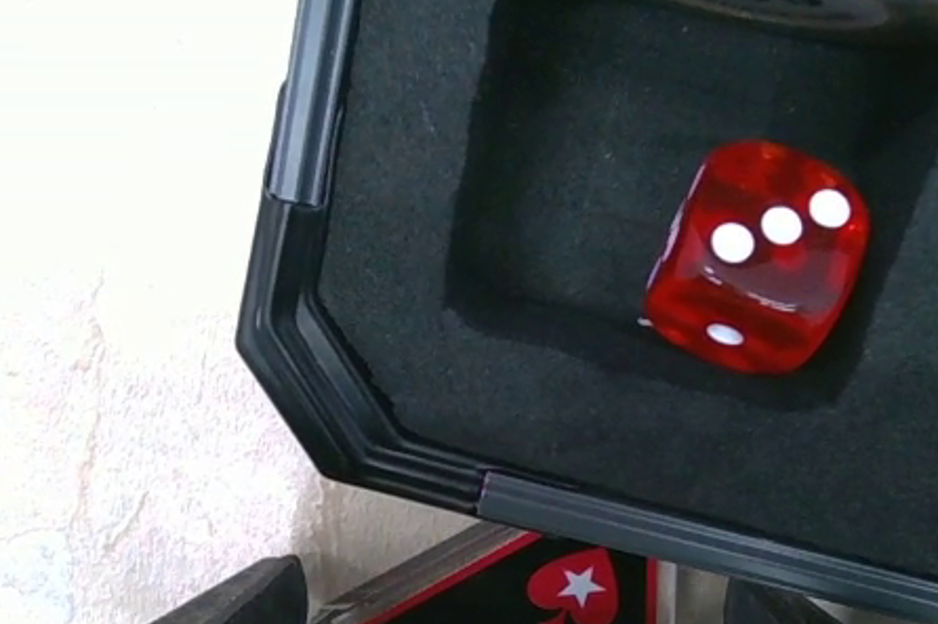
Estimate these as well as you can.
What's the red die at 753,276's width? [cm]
Roughly 1.8 cm
